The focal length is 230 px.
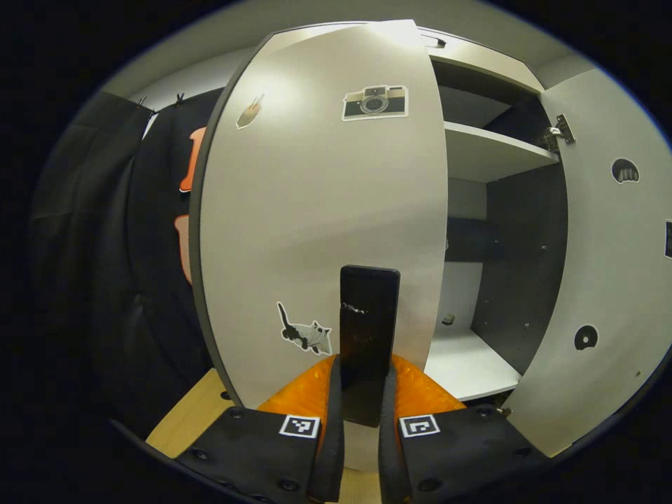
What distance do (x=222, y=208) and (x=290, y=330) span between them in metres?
0.112

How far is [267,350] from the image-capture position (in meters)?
0.158

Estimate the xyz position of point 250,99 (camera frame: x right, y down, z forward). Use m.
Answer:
(-0.081, -0.154, 0.144)

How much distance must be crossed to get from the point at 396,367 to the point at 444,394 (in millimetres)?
34

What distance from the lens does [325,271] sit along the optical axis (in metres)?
0.138

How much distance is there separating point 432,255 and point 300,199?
89mm

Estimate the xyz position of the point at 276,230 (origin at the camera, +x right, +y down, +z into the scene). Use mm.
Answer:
(-39, -16, 142)

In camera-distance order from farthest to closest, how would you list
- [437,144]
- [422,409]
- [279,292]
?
[279,292], [437,144], [422,409]

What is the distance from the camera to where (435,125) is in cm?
11.6

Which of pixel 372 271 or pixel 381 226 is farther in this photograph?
pixel 381 226

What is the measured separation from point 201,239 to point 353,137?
141 mm

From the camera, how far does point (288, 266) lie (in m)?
0.143

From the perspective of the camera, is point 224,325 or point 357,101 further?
point 224,325

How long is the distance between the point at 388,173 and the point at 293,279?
3.79 inches

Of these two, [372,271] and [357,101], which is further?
[357,101]

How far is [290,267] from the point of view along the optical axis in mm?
143

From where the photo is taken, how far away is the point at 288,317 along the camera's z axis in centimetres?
14.8

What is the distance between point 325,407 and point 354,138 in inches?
6.40

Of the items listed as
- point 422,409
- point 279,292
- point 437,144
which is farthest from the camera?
point 279,292

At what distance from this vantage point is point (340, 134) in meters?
0.125

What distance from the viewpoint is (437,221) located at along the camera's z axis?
0.122 meters

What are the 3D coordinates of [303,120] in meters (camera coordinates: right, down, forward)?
(-0.025, -0.104, 0.130)

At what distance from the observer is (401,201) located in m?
0.124
